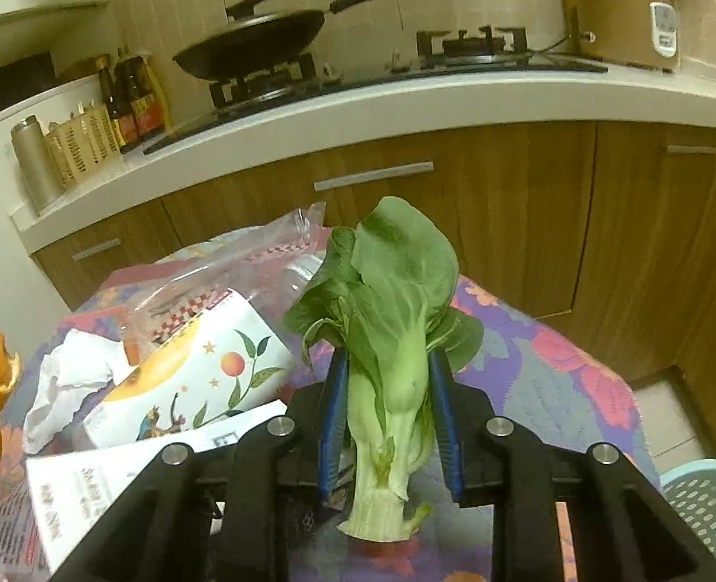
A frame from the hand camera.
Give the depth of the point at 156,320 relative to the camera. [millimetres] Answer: 161 mm from the camera.
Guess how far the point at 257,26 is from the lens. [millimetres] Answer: 442 mm, roughly.
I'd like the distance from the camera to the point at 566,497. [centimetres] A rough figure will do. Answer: Looks like 6 cm.
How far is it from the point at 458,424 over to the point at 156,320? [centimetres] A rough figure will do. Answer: Approximately 15 cm.
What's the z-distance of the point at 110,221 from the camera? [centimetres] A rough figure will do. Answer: The camera is 45 cm from the point at 110,221.
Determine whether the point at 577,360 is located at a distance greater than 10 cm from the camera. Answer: Yes.
